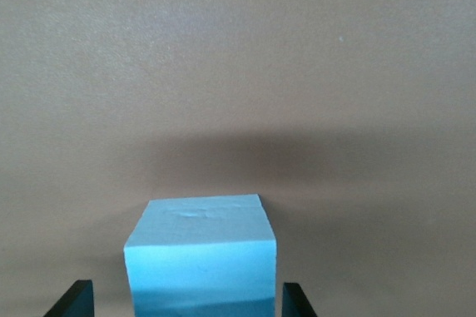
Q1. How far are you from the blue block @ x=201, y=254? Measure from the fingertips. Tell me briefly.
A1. Looks like 4.7 cm.

